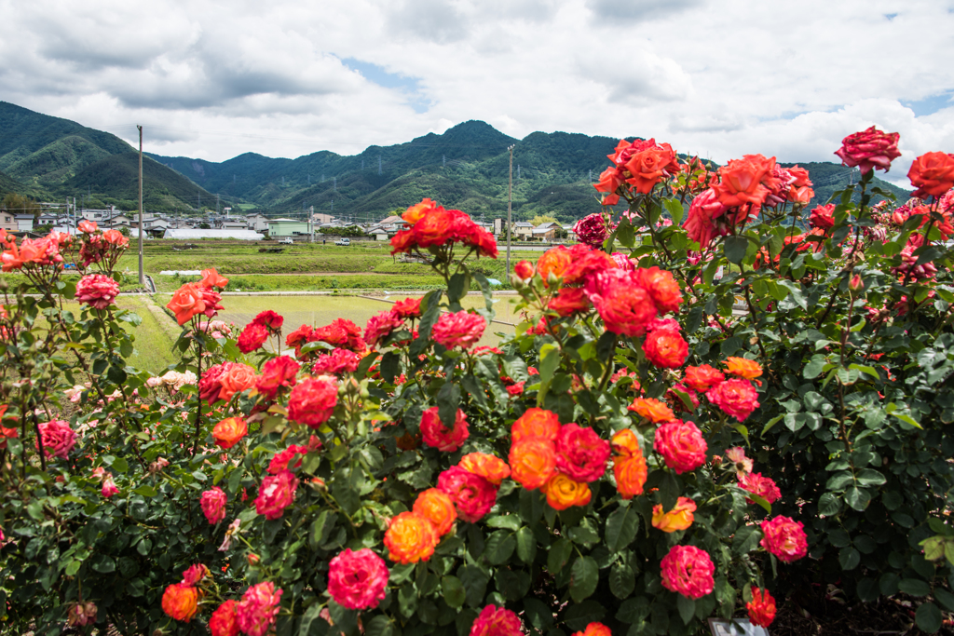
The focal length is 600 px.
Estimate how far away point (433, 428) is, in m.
0.925
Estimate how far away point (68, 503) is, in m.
0.997
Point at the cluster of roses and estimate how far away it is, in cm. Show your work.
Location: (602, 287)
Opposite edges: (516, 264), (678, 304)
Size in pixels = sqrt((678 - 516)^2 + (304 - 264)^2) = 167 px
Actual size: about 24.7 cm
Depth = focal length * actual size / size in pixels = 600 * 24.7 / 167 = 88.7 cm
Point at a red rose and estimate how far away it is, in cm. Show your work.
Location: (869, 150)
Opposite edges: (835, 154), (897, 147)
Size in pixels = sqrt((897 - 835)^2 + (154 - 147)^2) = 62 px
Actual size: about 10.3 cm
Depth = focal length * actual size / size in pixels = 600 * 10.3 / 62 = 99.7 cm
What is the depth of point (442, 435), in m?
0.926
